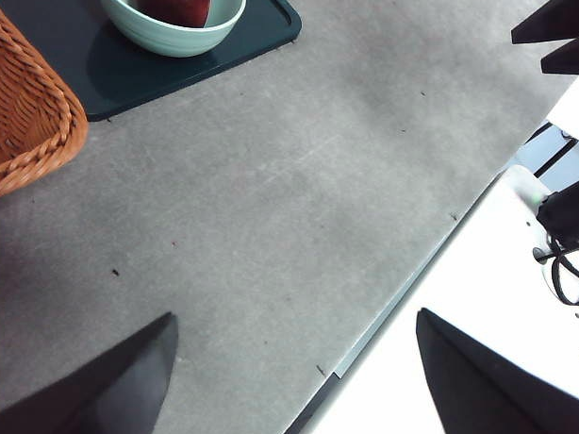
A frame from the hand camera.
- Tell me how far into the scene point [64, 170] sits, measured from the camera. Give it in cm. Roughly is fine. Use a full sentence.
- The camera is separated from point [64, 170] by 30 centimeters.
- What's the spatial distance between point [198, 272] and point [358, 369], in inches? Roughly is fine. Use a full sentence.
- Point [198, 272] and point [358, 369] are 6 inches apart.
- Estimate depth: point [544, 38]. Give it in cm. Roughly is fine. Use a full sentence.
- From where the picture was taken, point [544, 38] is about 31 centimeters away.
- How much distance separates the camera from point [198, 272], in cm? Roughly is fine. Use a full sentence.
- Point [198, 272] has a depth from the camera of 31 centimeters.
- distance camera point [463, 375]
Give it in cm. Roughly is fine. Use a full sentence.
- From the lens, point [463, 375] is about 9 centimeters away.
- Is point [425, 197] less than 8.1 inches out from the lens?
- No
